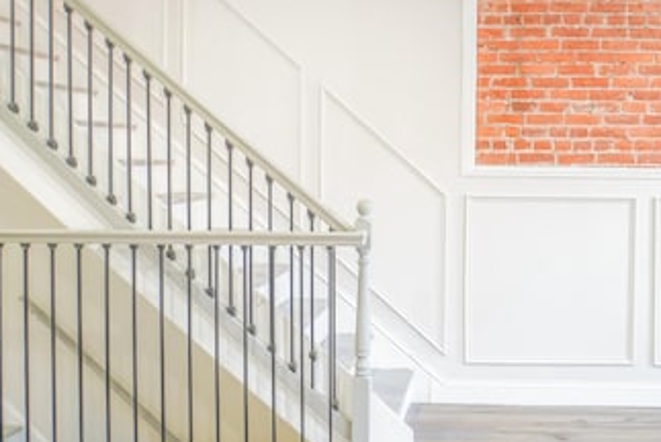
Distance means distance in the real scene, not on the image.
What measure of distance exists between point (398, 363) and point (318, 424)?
958 millimetres

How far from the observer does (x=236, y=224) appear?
4.40 m

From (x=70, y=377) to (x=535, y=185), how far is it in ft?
9.21

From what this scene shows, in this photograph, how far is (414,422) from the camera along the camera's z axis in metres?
3.87

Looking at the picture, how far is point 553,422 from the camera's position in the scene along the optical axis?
3792 mm

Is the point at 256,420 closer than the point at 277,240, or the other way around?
the point at 277,240

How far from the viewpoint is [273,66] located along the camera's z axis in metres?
4.39

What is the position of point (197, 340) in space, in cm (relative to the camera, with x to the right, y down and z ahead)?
(-59, 54, 361)

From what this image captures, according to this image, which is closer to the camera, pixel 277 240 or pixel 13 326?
pixel 277 240

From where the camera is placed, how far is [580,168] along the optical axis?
4042 mm

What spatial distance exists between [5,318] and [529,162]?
3019 millimetres

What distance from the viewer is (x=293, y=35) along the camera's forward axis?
4.35 meters

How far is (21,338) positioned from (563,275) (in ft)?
9.95

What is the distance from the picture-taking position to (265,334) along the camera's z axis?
3.54 m

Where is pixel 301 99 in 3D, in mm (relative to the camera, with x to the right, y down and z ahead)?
(-149, -693, 4361)

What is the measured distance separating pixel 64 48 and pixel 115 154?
2.97 feet

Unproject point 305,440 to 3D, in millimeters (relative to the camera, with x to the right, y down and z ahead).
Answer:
(-95, 970, 3423)

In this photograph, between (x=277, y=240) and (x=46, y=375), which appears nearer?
(x=277, y=240)

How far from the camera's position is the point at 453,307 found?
166 inches

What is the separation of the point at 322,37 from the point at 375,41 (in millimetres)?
302

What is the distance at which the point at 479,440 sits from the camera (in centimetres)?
358
